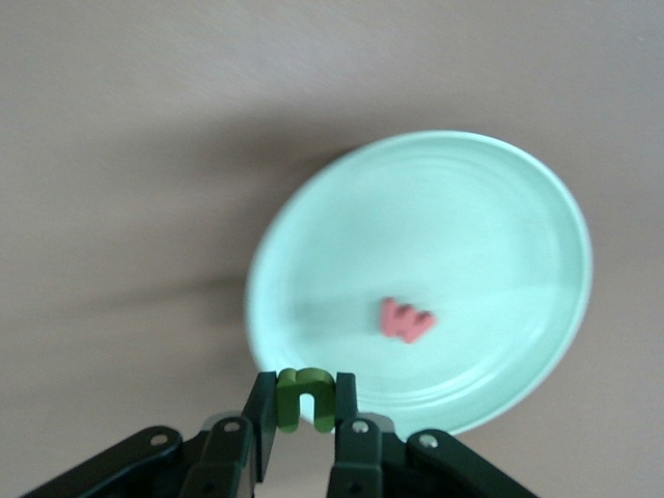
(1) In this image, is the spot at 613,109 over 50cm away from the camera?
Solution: No
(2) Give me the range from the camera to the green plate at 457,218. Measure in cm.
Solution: About 23.6cm.
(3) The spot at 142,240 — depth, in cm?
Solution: I'd estimate 22.4cm.
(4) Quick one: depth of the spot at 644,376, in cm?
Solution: It's about 30.0cm away.
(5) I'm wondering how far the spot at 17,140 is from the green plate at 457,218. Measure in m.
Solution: ~0.236m
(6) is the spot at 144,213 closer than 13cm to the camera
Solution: No
